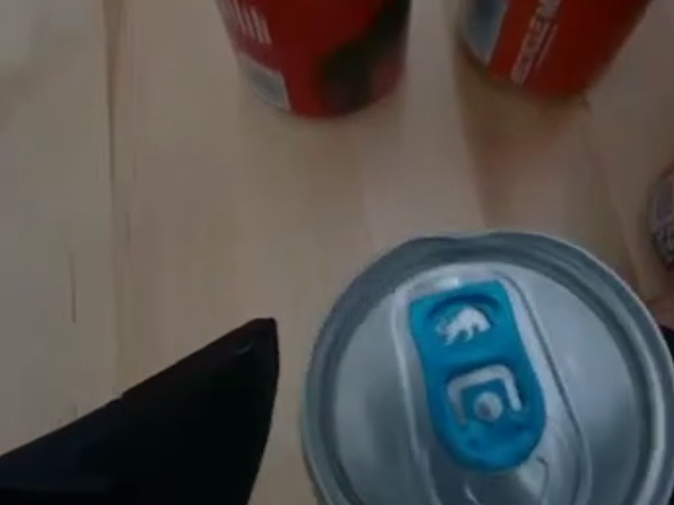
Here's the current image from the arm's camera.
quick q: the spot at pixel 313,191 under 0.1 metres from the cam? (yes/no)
No

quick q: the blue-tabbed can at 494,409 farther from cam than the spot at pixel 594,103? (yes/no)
No

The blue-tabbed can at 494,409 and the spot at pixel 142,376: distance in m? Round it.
0.16 metres

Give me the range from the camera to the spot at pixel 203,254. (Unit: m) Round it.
0.23 metres

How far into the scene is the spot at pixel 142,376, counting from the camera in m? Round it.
0.22 metres

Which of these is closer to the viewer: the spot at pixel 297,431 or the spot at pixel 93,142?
The spot at pixel 297,431

